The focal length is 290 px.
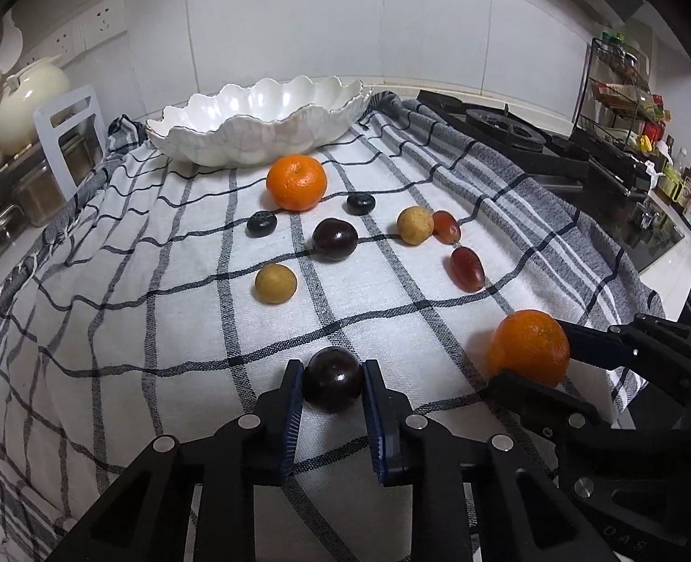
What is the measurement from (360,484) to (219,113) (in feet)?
1.545

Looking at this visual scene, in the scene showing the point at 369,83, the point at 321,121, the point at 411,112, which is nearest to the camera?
the point at 321,121

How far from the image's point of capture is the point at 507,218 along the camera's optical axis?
0.648ft

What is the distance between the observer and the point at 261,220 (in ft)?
0.635

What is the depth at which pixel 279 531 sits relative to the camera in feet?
0.262

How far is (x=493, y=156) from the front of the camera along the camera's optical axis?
0.234m

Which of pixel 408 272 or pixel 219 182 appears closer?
pixel 408 272

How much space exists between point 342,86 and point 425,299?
0.351 meters

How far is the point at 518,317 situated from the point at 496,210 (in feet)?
0.397

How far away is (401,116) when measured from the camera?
0.363 m

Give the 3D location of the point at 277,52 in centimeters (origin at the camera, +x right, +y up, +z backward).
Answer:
(-10.8, 38.9, -36.2)

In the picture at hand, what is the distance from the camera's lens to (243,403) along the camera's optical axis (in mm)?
118

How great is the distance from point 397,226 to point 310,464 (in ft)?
0.502

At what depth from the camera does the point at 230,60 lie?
1.135ft

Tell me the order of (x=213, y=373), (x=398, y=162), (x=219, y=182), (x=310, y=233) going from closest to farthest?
(x=213, y=373) < (x=310, y=233) < (x=219, y=182) < (x=398, y=162)

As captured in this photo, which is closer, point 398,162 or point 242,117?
point 242,117

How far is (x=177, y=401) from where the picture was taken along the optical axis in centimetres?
11.5

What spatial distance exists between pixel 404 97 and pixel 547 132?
403 mm

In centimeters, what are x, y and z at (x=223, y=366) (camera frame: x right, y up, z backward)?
(-6.1, -4.3, -13.1)

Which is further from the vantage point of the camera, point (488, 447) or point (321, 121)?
point (321, 121)

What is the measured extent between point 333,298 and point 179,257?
0.118m

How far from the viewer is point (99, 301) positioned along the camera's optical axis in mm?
153

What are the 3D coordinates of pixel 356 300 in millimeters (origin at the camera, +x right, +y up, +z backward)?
(6, -11, -161)
